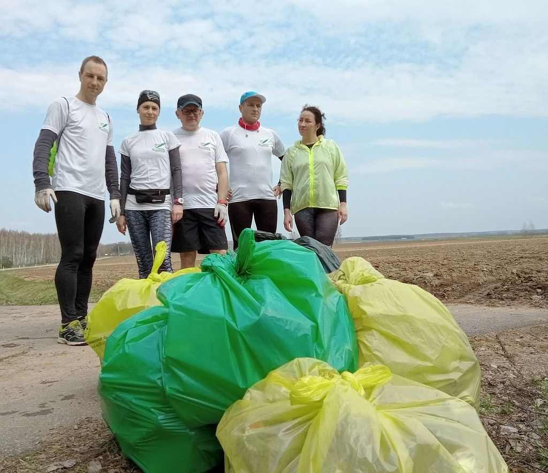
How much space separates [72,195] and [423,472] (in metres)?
2.87

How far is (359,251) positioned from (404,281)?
24.1 meters

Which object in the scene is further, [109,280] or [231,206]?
[109,280]

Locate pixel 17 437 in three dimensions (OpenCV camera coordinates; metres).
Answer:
(-1.01, 0.79, 2.00)

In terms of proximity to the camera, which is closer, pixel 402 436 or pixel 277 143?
pixel 402 436

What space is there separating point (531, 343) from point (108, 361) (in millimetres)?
2705

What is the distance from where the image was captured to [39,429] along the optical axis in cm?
208

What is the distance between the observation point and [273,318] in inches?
60.6

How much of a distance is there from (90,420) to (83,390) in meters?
0.46

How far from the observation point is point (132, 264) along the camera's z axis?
2534cm

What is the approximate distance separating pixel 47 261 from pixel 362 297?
8464 centimetres

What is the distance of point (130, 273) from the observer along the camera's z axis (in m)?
14.8

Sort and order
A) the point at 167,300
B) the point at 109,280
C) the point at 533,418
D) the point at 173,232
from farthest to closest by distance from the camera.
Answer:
the point at 109,280
the point at 173,232
the point at 533,418
the point at 167,300

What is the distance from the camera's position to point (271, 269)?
1797 mm

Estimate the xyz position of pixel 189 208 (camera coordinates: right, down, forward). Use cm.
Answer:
(-64, -21, 386)

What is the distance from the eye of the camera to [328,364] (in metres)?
1.51

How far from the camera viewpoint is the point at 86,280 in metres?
3.75

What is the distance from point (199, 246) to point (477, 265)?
6022 millimetres

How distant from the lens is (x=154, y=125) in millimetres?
3793

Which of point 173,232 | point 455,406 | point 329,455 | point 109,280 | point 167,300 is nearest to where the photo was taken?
point 329,455

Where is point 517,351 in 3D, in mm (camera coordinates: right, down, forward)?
(1469, 696, 3066)

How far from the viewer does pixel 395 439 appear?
116 cm

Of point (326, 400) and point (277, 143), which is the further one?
point (277, 143)
